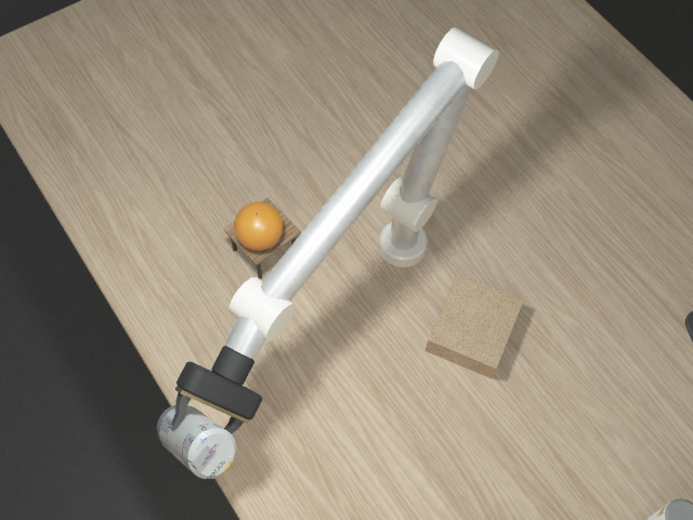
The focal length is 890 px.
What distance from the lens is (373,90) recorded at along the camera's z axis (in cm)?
179.5

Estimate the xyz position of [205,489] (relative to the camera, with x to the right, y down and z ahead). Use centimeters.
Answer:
(-34.1, 55.2, 214.6)

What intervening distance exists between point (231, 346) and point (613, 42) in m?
1.103

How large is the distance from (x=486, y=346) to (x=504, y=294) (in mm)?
103

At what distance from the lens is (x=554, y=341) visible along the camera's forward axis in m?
1.541

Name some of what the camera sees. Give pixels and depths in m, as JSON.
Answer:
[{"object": "jar", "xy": [197, 442], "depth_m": 1.190}, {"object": "box", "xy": [474, 325], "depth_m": 1.500}]

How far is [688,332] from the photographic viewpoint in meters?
1.550

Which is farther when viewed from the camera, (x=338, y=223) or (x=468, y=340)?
(x=468, y=340)

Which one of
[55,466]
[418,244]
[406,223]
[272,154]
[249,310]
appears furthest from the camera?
[55,466]

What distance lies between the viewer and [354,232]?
5.376 feet

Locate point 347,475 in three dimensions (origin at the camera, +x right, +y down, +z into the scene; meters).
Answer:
(0.001, 0.344, 1.426)

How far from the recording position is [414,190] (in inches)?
56.73

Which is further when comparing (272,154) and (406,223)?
(272,154)

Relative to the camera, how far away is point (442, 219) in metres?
1.654

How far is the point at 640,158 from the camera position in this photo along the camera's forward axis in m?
1.725

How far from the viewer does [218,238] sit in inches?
64.10

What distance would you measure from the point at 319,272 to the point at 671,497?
692 millimetres

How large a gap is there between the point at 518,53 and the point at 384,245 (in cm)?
55.8
